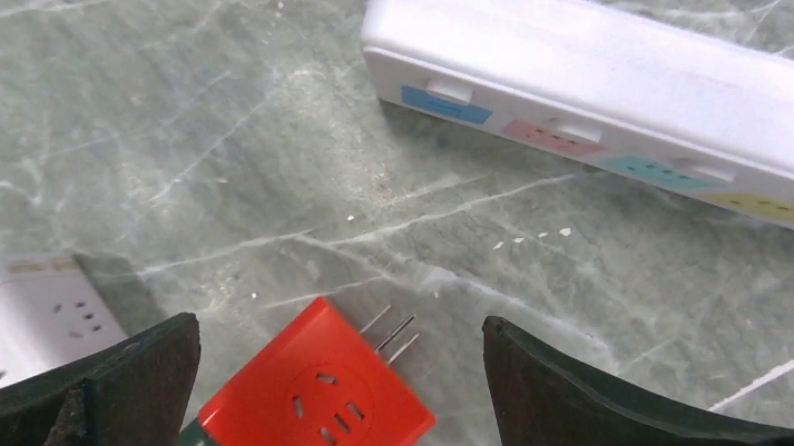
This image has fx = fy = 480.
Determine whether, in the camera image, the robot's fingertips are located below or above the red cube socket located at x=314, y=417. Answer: In the camera image, the robot's fingertips are above the red cube socket located at x=314, y=417.
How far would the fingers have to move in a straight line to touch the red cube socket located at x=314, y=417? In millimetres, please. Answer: The gap is 37mm.
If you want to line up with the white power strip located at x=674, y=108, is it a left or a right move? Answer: For the white power strip located at x=674, y=108, it's right.
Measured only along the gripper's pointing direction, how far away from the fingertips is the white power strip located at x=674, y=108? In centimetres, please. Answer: Close to 3.7cm.
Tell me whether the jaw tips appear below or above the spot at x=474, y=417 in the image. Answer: In the image, the jaw tips are above the spot at x=474, y=417.
